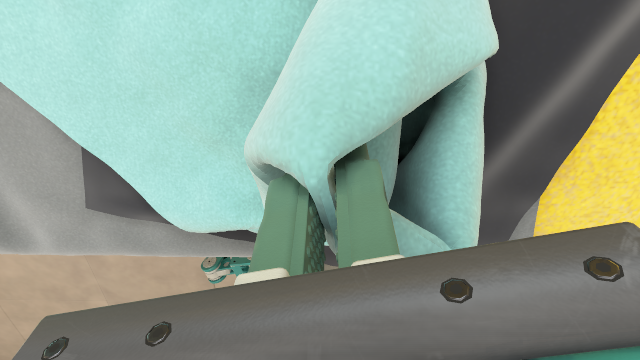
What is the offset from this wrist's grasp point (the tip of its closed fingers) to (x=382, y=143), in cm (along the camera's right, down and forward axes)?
(2.4, -0.5, 1.7)

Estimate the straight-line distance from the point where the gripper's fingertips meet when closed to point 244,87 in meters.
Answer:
0.091

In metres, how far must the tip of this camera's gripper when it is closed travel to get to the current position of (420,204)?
0.049

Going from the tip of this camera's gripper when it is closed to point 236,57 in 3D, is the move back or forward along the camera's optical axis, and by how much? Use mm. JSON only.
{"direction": "forward", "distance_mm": 54}

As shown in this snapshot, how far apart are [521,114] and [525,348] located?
21.0cm

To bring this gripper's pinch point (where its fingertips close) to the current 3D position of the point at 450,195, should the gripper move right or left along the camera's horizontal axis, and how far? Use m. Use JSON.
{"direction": "right", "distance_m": 0.051}

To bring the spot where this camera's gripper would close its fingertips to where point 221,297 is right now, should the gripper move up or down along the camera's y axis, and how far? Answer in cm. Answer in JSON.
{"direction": "down", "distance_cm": 3.3}

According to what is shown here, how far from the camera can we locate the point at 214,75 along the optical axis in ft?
0.701

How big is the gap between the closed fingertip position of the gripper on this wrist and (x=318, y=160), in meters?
0.048

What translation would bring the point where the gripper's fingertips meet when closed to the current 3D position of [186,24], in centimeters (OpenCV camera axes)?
(-7.5, -7.1, 4.6)

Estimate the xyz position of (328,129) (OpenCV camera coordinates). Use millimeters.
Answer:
(2, -14, 107)

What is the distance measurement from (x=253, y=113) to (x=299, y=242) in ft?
0.487

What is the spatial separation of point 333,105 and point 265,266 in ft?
0.165

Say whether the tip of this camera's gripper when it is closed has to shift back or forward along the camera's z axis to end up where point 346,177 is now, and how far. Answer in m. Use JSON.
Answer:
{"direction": "back", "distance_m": 0.039}

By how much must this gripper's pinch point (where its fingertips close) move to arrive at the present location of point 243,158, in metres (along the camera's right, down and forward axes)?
(-0.054, -0.002, 0.091)

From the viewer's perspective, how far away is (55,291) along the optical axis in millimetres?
1468

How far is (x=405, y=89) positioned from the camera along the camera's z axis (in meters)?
0.120

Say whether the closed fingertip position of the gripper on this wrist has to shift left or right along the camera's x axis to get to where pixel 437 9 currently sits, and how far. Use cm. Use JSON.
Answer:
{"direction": "right", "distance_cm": 3.7}

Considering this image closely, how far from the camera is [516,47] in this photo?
0.692ft

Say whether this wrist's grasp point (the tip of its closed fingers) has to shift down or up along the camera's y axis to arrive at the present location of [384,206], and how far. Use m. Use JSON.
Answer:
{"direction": "down", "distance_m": 0.018}
